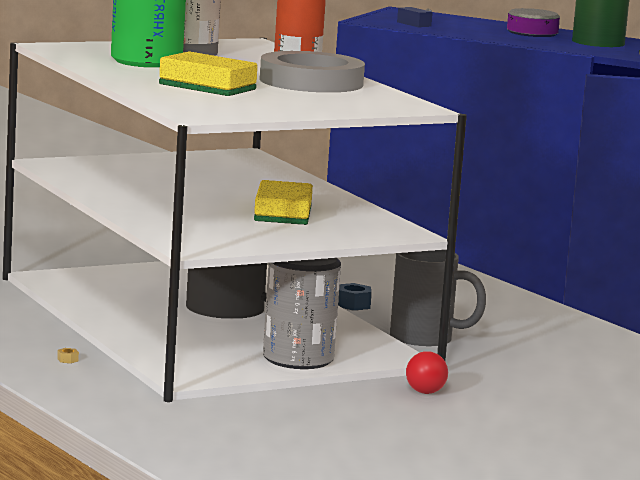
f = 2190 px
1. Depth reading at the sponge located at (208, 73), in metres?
2.2
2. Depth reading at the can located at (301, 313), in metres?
2.2
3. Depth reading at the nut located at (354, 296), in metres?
2.5
